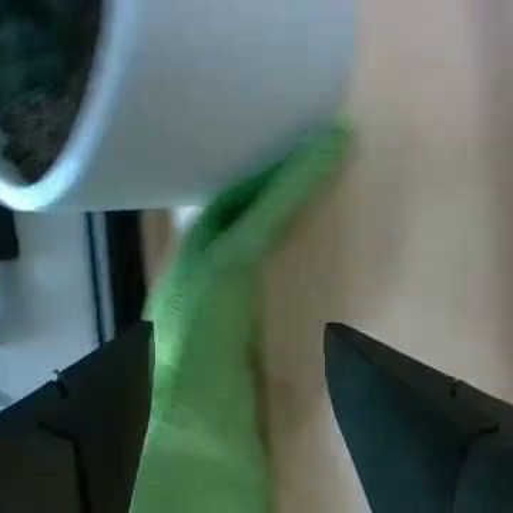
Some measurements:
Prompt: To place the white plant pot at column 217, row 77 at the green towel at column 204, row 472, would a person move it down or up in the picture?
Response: down

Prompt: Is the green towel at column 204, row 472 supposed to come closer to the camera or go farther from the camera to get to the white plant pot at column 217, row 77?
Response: closer

